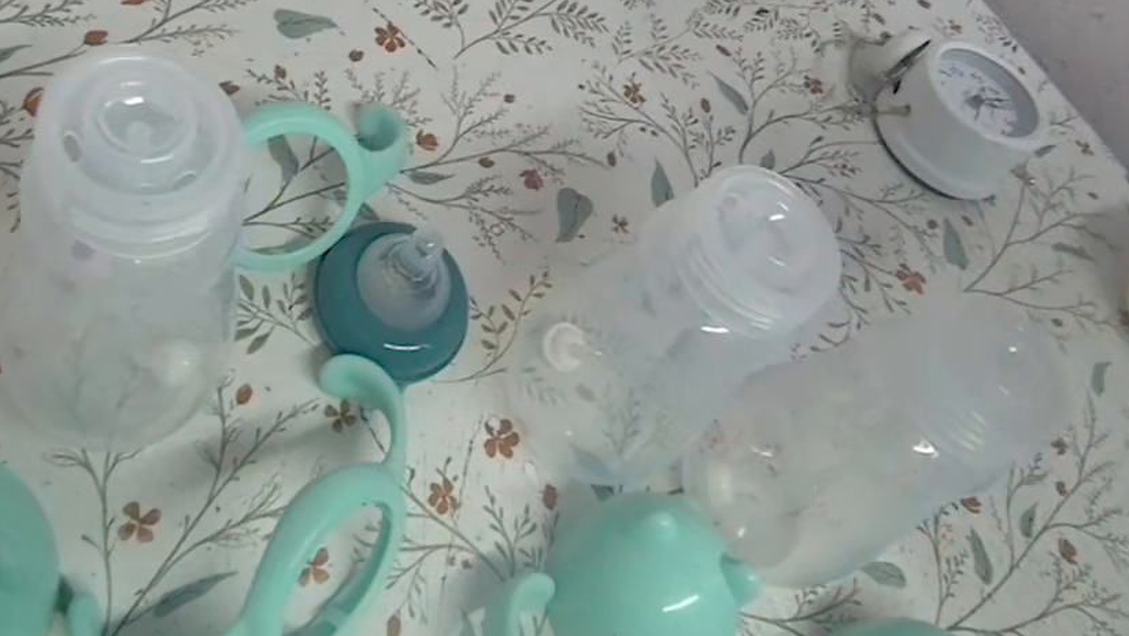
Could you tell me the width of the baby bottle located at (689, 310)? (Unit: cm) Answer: 6.0 centimetres
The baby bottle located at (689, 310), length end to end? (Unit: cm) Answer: 13.7 centimetres
